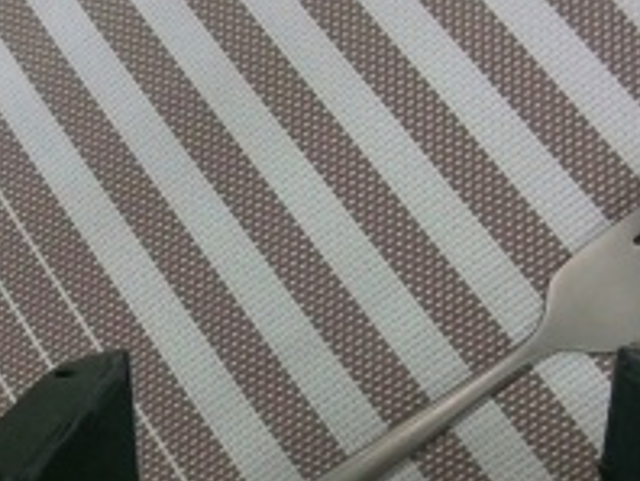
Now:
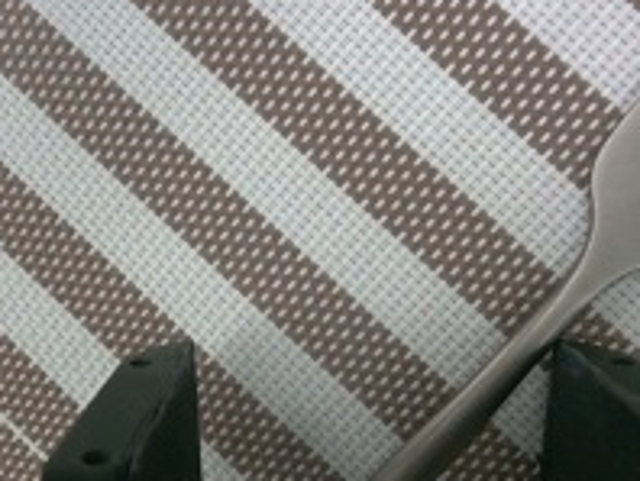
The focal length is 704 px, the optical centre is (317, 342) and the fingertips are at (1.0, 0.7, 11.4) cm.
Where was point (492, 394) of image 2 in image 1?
[455, 411]
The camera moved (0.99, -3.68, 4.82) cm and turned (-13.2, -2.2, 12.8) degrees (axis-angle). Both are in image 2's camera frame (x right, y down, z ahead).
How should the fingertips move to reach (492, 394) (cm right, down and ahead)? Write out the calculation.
In image 1: (455, 411)
Lens distortion: small
Corrected for the turn = (455, 411) rotated by (13.2, 2.2, -12.8) degrees = (478, 213)
Shift in y = 213 - 394 = -181 px
Pixels from centre = 213 - 342 = -129 px
Depth = (focal length * move down - pixels from centre * move ahead) / shift = (704 * (-3.68) - (-129) * 4.82) / (-181) = (-2590.72 - (-621.78)) / (-181) = -1968.94 / (-181) = 10.9 cm
Right of the camera = (x - centre x) * depth / focal length = (492 - 317) * 10.9 / 704 = 2.7 cm
Down from the camera = (y - centre y) * depth / focal length = (394 - 342) * 10.9 / 704 = 0.8 cm
Offset = (right, down, depth) - fingertips = (2.7, 0.8, 10.9) - (1.0, 0.7, 11.4) = (1.7, 0.1, -0.5) cm
Between the fingers? yes
